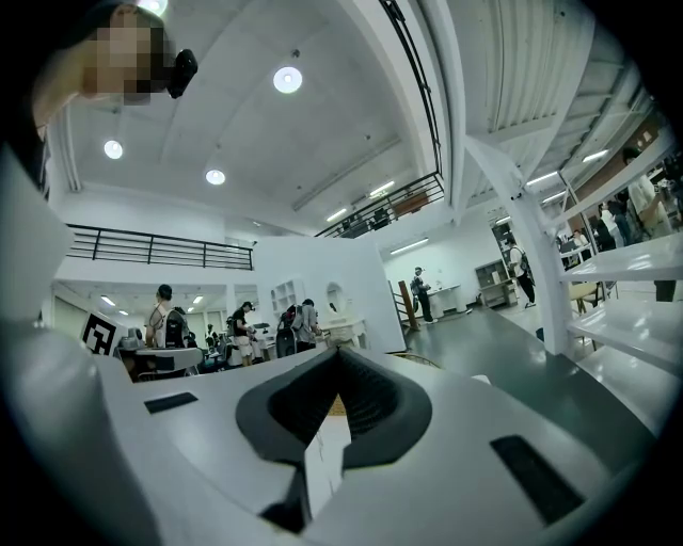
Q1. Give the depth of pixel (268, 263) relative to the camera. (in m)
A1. 4.00 m

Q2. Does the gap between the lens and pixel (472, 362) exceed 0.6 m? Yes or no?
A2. yes

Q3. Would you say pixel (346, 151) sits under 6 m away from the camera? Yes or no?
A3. yes

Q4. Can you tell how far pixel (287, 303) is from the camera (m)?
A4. 3.47 m

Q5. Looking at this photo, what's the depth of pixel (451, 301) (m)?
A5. 3.66 m

